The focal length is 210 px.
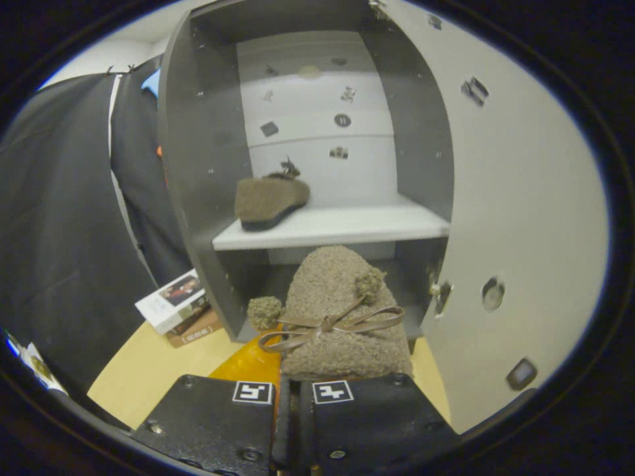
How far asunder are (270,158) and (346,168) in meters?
0.186

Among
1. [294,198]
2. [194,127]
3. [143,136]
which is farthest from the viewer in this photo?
[143,136]

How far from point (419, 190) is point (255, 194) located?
0.989ft

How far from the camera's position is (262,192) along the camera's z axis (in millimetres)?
294

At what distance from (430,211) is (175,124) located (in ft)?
1.397

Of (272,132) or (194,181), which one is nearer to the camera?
(194,181)

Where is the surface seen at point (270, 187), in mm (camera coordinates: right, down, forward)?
(-68, -86, 300)

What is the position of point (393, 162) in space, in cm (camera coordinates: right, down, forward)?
(19.5, -21.3, 47.5)

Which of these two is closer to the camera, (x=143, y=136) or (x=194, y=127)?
(x=194, y=127)

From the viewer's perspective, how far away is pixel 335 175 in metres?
0.495

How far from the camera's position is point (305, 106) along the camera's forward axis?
0.423 metres

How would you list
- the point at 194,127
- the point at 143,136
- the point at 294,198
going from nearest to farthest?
the point at 194,127
the point at 294,198
the point at 143,136

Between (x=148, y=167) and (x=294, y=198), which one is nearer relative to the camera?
(x=294, y=198)

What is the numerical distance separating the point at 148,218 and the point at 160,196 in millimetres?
113

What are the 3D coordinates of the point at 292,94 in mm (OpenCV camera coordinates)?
(-48, -412, 409)

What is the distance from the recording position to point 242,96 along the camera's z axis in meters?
0.405

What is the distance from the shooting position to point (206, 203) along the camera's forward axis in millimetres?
280

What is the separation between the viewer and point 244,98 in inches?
16.07

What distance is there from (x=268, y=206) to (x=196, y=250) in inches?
4.89

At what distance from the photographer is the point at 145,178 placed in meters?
0.573

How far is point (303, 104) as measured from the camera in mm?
422

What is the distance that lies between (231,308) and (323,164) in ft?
1.343

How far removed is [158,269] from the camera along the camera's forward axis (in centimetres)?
71.5
